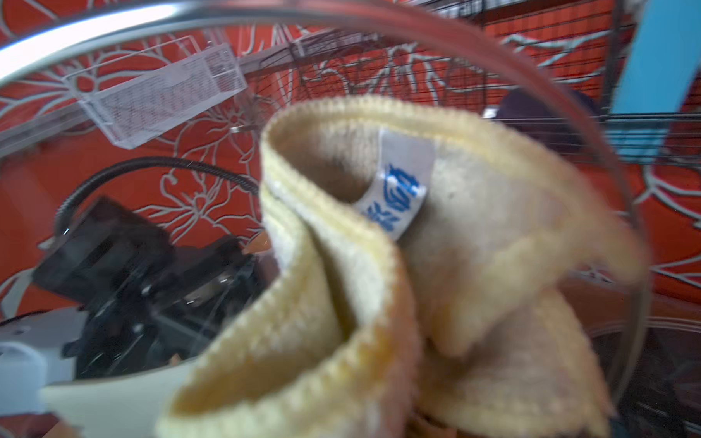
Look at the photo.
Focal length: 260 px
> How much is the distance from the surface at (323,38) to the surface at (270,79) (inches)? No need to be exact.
approx. 9 in
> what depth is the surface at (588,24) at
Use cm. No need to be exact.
approx. 26 cm
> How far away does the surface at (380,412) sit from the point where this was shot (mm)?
approx. 60 mm
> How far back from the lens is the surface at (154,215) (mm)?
approx. 615 mm
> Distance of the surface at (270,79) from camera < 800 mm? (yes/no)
yes
